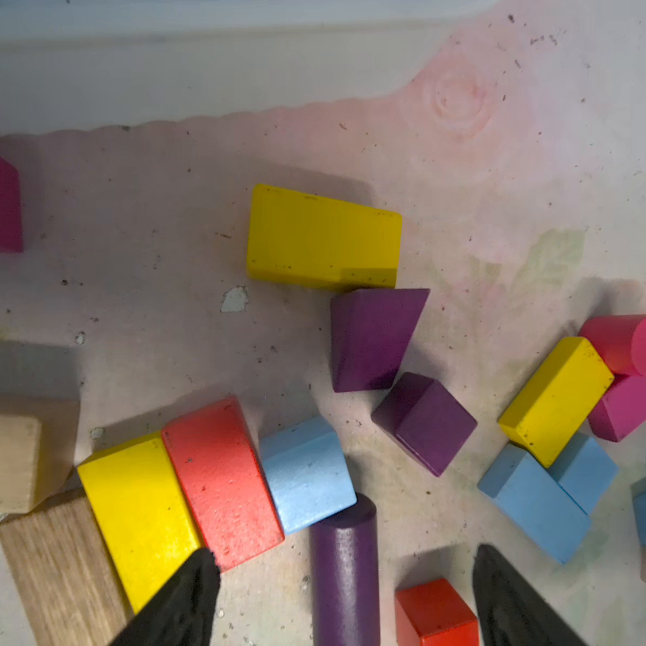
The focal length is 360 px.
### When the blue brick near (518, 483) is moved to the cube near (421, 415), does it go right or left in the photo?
left

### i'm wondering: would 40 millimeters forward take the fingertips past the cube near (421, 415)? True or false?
false

